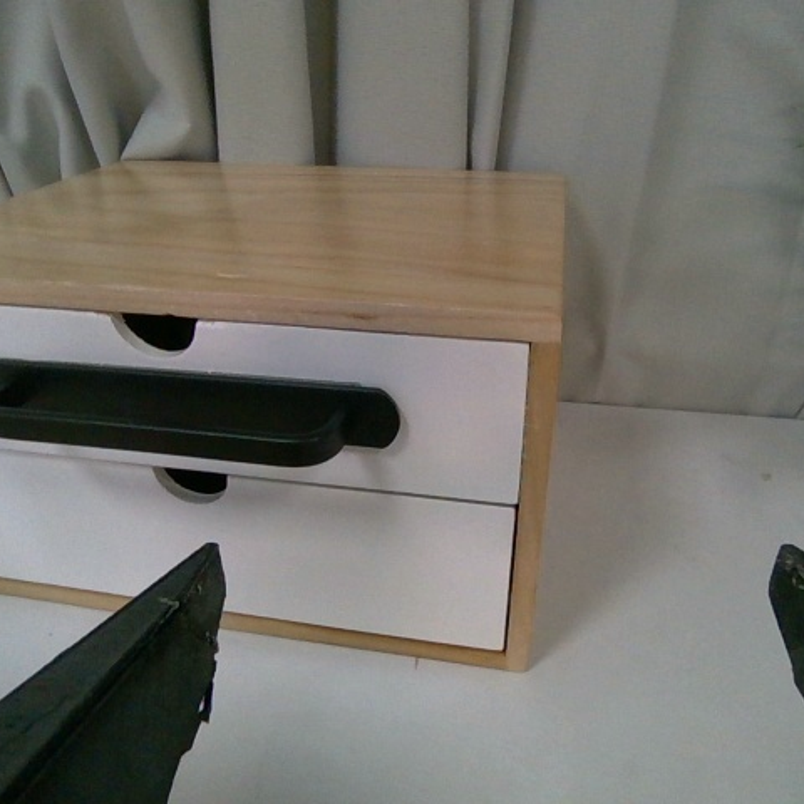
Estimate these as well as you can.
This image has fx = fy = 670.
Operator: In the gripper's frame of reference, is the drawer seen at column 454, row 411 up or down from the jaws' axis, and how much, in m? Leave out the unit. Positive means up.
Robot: -0.070
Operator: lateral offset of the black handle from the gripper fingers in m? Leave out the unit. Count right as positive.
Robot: -0.116
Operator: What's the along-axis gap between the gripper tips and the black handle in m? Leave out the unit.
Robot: 0.173
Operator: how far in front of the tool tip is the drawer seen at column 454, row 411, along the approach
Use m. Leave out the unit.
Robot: 0.165
